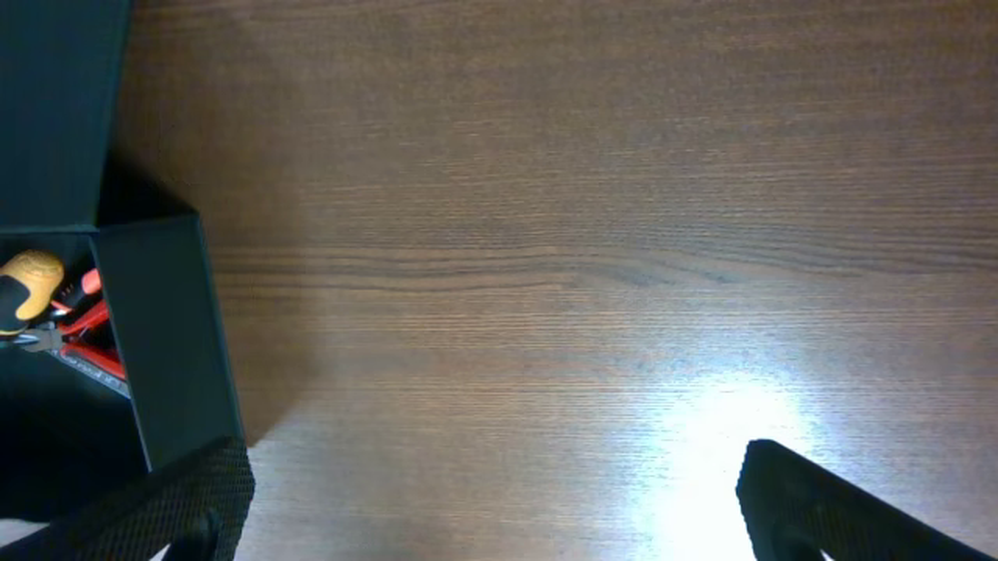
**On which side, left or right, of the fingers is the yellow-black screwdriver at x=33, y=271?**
left

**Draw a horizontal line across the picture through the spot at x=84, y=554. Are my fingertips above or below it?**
above

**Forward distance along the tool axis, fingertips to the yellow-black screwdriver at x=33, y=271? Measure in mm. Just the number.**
222

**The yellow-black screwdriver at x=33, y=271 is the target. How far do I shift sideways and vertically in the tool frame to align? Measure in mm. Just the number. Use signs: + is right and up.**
-299, -59

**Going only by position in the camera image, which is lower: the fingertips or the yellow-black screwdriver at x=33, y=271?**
the fingertips

